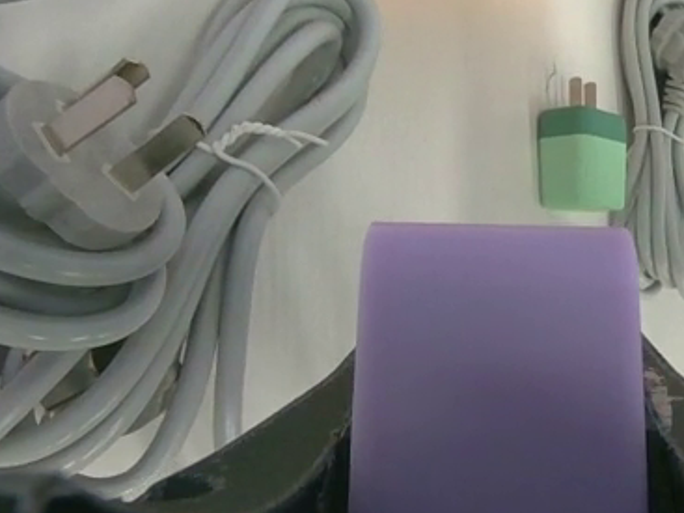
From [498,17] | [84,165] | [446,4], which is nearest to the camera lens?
[84,165]

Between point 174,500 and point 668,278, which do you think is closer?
point 174,500

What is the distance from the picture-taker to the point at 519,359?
0.279ft

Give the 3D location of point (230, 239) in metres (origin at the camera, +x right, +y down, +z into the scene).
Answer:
(-0.027, -0.004, 0.211)

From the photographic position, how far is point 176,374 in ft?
0.674

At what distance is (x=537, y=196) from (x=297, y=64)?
6.51 inches

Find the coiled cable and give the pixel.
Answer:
(88, 207)

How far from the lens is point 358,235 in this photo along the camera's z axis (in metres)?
0.285

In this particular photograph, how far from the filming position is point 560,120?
35.0 centimetres

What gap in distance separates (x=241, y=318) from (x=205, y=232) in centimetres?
2.3

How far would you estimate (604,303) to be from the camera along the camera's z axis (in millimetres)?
86

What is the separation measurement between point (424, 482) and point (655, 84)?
0.372m

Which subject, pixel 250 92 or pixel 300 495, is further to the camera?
pixel 250 92

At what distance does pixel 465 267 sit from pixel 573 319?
1.3cm

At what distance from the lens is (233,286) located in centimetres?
20.7

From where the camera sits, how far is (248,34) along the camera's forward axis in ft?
0.755

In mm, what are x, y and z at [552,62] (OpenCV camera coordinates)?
(100, -93, 372)

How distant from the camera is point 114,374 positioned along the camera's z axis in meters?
0.187
